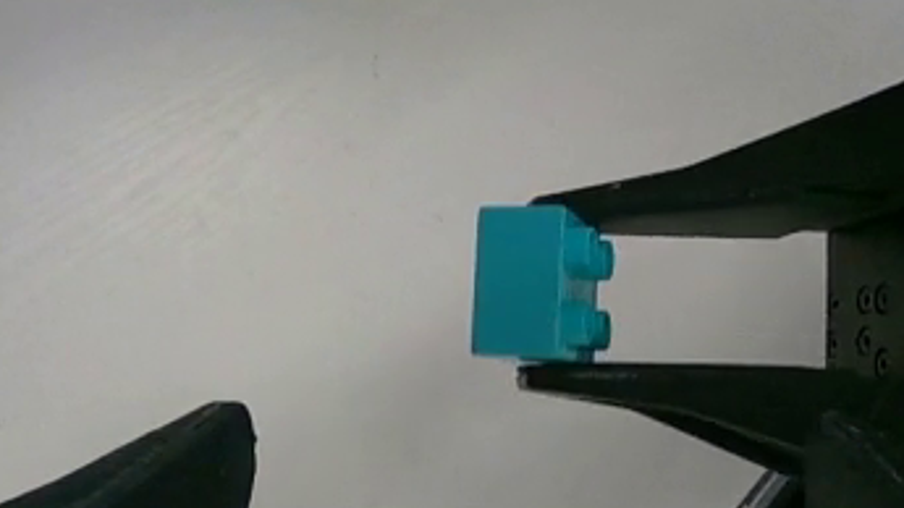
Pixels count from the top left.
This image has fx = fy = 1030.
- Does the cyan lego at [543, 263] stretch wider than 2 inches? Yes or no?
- No.
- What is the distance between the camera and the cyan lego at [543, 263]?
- 210 millimeters.
